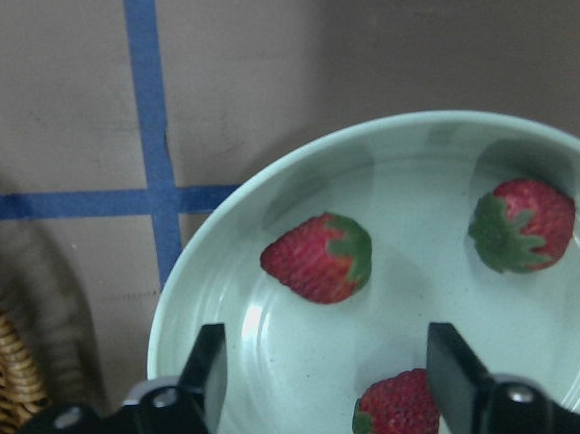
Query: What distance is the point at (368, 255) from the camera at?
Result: The point at (368, 255) appears at a camera distance of 17 centimetres.
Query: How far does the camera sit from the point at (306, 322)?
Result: Seen from the camera, the point at (306, 322) lies at a depth of 19 centimetres.
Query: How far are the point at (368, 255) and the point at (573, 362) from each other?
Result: Straight-line distance, the point at (368, 255) to the point at (573, 362): 10 centimetres.
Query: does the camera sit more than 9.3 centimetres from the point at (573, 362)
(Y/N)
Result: Y
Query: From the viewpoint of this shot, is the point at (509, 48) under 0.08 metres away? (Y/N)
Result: N
